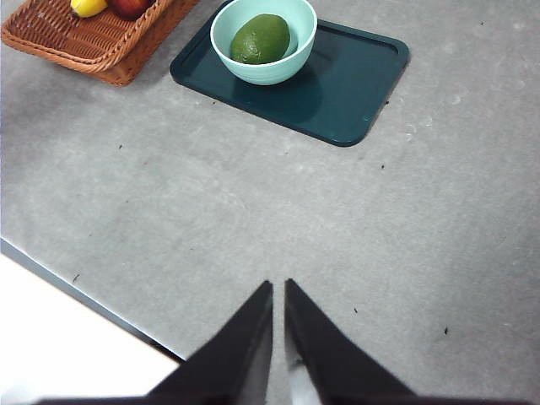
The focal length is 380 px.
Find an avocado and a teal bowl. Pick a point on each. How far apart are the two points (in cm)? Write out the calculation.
Avocado: at (261, 38), depth ≈ 42.3 cm
Teal bowl: at (299, 52), depth ≈ 40.3 cm
Difference across the image ≈ 4.7 cm
Depth difference = 42.3 - 40.3 = 2.0 cm
Straight-line distance = √(difference across the image² + depth difference²) = √(4.7² + 2.0²) = 5.1 cm
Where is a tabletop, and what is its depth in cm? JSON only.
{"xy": [252, 211], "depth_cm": 39.1}
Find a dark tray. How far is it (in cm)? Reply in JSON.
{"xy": [354, 85], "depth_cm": 44.4}
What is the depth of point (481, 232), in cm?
35.2
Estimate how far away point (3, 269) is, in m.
0.393
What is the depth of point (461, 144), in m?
0.396
